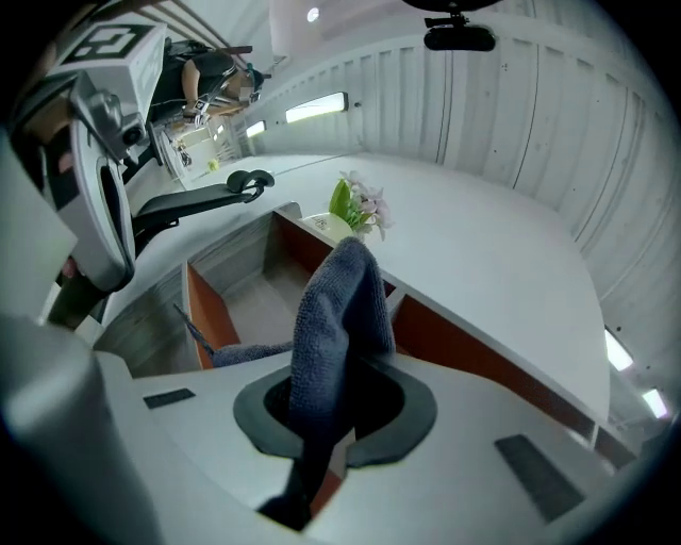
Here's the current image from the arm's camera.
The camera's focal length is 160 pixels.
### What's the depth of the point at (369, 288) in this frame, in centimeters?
8.4cm.

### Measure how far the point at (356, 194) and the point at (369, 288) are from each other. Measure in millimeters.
265mm.

